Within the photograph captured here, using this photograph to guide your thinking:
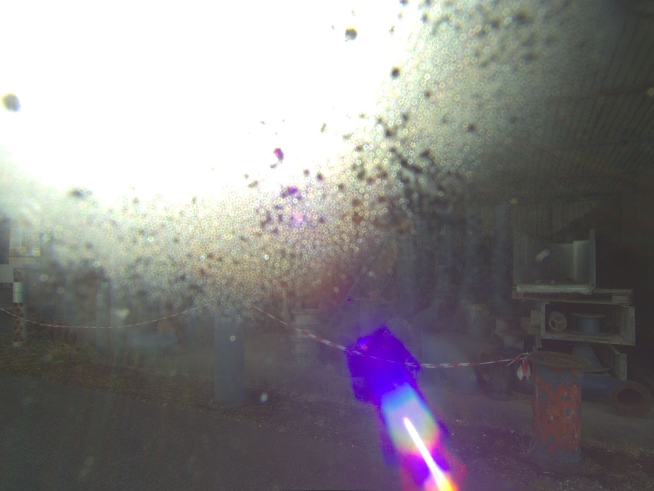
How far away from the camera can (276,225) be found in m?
21.8

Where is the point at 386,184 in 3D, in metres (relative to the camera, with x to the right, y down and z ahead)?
(2.31, -2.29, 15.78)

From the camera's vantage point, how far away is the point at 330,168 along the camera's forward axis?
1422 cm

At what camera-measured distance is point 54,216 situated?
34.5 feet

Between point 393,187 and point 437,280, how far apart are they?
946cm

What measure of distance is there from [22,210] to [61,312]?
431 centimetres

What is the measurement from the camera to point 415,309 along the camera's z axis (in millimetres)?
6788

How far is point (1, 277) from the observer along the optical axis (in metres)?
9.53

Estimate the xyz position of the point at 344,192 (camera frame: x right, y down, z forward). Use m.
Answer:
(0.72, -2.15, 16.94)

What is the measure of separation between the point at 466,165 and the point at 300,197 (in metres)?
7.84

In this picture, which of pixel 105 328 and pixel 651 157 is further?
pixel 651 157

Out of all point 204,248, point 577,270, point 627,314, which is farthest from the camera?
point 204,248

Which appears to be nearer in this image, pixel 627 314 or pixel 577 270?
pixel 627 314

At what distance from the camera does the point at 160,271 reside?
7541 mm

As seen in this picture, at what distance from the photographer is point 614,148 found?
446 inches

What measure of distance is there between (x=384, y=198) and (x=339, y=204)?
2.24m

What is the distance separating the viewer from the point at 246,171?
596 inches

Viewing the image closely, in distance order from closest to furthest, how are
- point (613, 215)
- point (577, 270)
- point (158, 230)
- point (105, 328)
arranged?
point (577, 270)
point (105, 328)
point (158, 230)
point (613, 215)

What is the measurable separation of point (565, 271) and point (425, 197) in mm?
10955

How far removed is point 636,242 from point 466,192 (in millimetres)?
10569

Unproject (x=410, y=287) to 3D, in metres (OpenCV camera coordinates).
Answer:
(1.42, 0.70, 6.83)

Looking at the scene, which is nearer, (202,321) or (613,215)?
(202,321)

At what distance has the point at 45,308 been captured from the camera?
735cm
